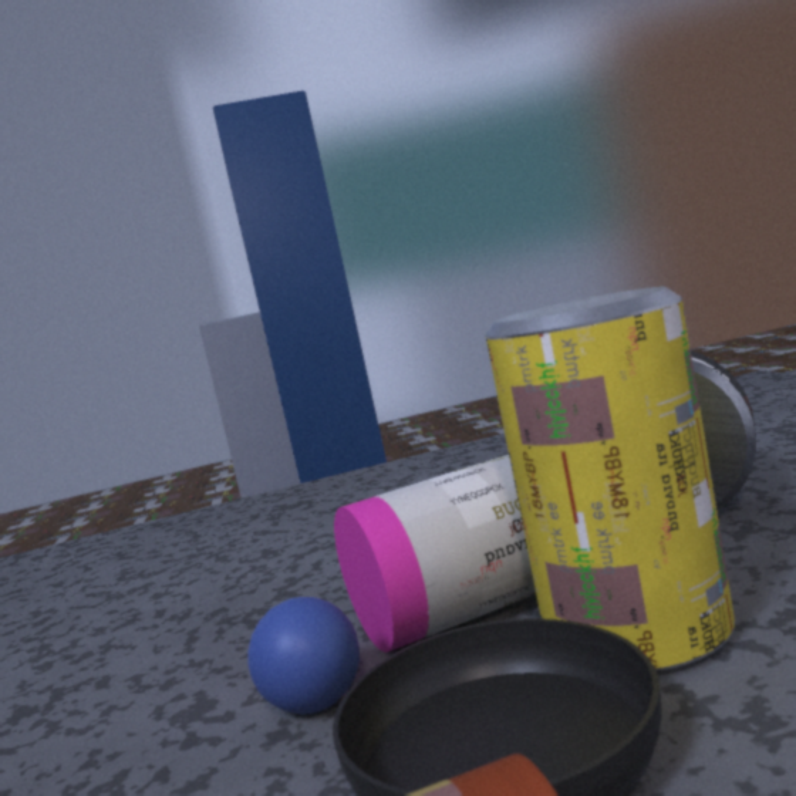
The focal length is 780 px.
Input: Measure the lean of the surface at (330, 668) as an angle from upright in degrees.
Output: 0 degrees
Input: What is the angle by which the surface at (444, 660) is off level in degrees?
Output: 75 degrees
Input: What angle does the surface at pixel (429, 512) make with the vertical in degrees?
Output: 51 degrees
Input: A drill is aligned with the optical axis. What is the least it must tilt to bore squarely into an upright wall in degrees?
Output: 7 degrees
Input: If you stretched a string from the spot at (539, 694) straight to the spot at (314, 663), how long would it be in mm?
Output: 74 mm
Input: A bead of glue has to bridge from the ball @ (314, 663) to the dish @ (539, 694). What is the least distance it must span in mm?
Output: 15 mm
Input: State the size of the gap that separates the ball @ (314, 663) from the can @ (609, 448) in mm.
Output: 66 mm
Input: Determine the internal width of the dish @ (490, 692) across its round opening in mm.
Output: 90 mm
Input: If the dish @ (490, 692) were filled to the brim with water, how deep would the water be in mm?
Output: 16 mm
